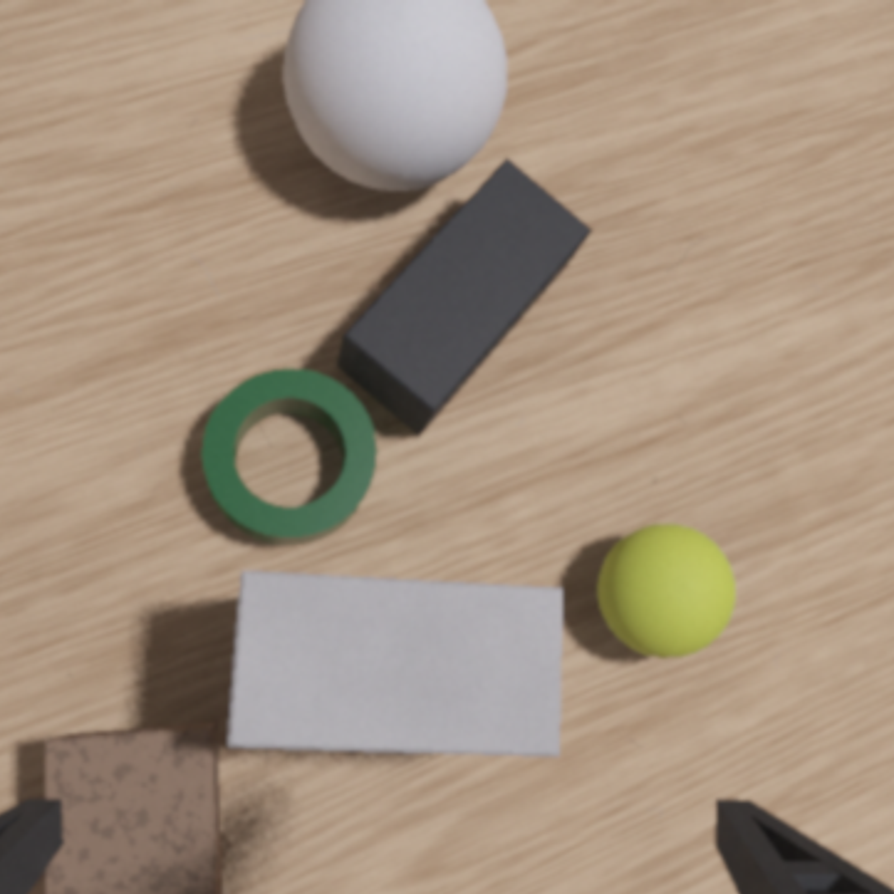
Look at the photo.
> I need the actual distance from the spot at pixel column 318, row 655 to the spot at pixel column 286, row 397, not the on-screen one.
0.094 m
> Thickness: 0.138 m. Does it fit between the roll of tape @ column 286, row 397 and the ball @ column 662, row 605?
No
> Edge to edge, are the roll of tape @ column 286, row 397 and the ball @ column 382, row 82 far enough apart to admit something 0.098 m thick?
No
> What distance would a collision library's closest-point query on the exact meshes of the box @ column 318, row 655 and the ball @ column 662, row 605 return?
0.027 m
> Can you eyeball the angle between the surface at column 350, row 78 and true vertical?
47 degrees
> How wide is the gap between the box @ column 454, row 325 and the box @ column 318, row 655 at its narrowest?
0.052 m
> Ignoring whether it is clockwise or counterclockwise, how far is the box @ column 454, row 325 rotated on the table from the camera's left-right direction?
51 degrees
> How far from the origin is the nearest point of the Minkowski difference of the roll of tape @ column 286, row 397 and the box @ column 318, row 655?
0.015 m
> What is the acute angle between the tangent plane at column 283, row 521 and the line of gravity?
89 degrees
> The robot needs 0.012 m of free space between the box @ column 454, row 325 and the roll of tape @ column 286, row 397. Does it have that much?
No
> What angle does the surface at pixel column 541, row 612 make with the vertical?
90 degrees
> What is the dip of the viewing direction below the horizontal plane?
75 degrees
